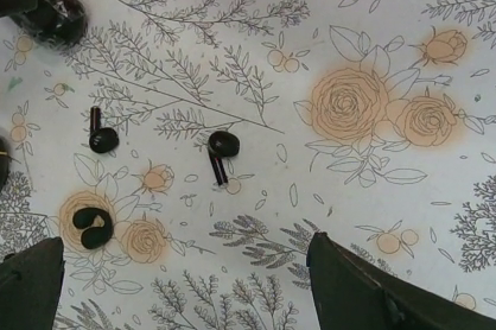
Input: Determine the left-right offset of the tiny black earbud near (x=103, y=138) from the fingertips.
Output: left 52 millimeters
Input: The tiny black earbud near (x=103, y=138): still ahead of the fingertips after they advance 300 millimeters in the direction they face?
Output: no
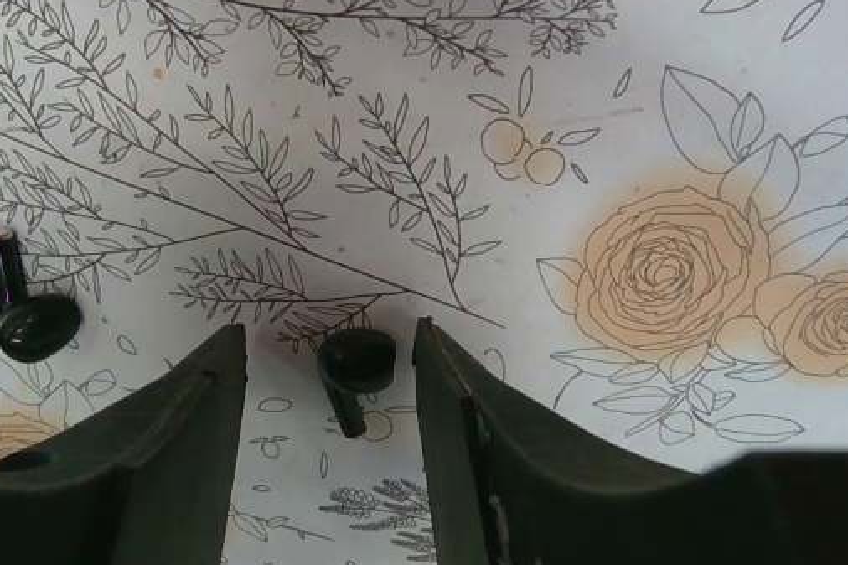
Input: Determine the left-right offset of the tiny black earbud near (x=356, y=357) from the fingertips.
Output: right 6 millimeters
